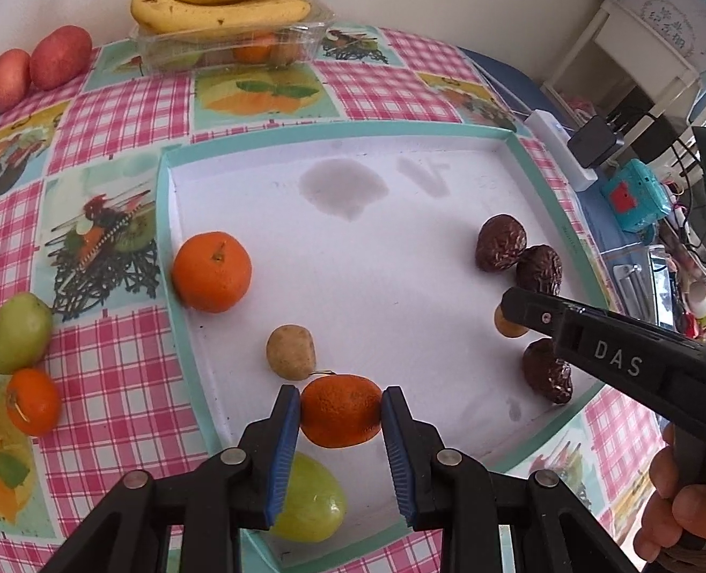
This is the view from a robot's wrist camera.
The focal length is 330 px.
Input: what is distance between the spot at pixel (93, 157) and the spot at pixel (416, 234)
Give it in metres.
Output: 0.243 m
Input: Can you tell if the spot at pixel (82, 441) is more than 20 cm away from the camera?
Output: no
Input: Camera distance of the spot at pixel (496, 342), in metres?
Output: 0.200 m
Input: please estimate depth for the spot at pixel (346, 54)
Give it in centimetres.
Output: 30.8 cm
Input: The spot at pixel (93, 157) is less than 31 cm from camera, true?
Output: yes
